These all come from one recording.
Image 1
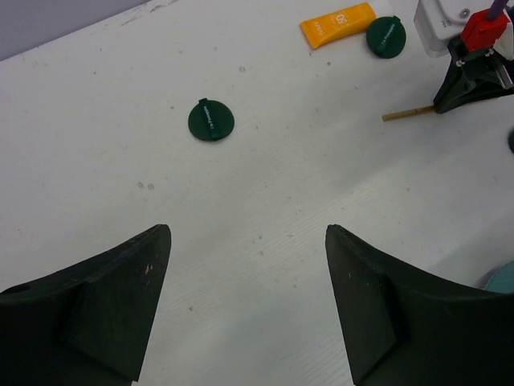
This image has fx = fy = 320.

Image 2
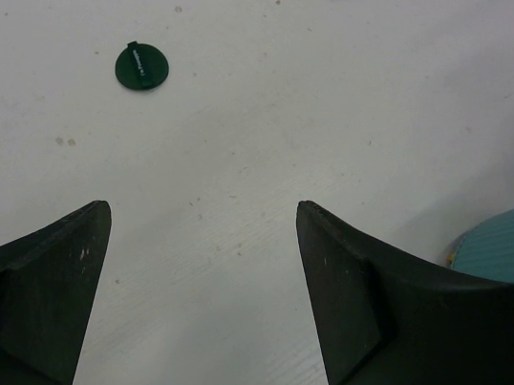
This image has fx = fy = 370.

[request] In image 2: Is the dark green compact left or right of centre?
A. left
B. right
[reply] A
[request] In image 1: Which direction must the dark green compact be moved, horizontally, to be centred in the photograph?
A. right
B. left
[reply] B
